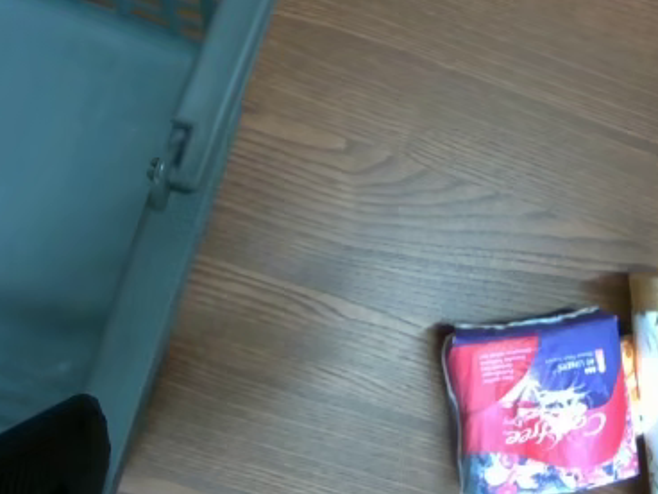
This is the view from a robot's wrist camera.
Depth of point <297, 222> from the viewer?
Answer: Looks like 18.3 in.
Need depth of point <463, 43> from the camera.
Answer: I'd say 19.1 in.
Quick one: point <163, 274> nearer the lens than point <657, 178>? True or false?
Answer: true
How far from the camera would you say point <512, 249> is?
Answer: About 18.6 in from the camera.
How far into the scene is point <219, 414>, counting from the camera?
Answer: 17.7 in or so.
